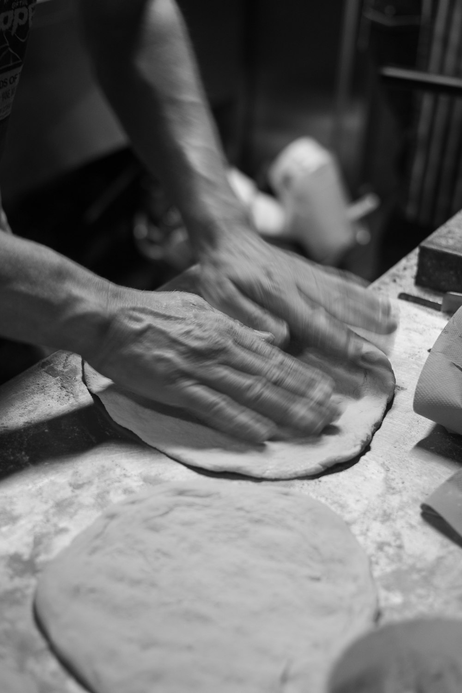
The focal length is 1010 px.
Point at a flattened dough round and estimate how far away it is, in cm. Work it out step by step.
Pixel: (270, 454)
Edge pixels: (119, 423), (381, 419)
Size in the image = √((381 − 119)² + (423 − 419)²) = 262 px
Physical size ≈ 22.0 cm
Distance from the camera = focal length × physical size / size in the image = 1010 × 22.0 / 262 = 84.8 cm
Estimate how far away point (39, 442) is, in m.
0.839
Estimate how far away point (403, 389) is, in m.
0.899
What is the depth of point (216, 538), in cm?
75.1
